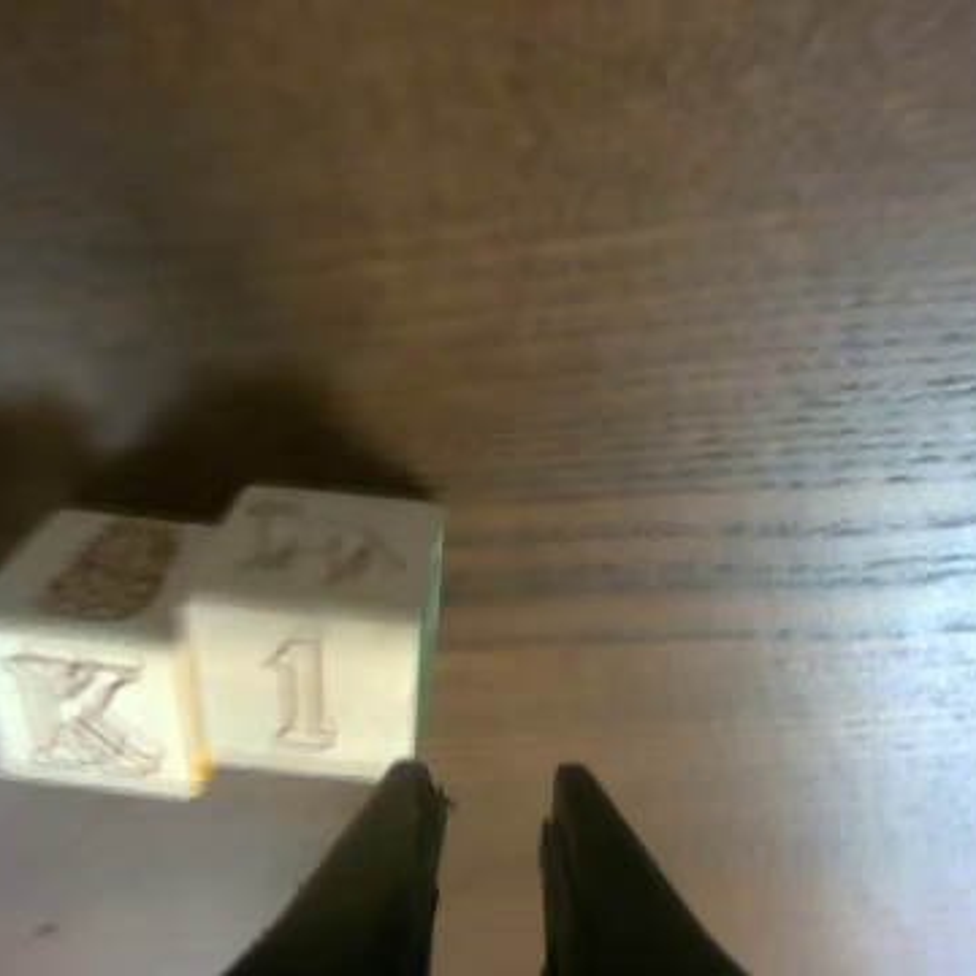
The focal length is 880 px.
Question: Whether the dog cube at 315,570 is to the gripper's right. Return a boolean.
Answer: false

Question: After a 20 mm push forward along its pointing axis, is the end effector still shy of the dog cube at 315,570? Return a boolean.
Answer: true

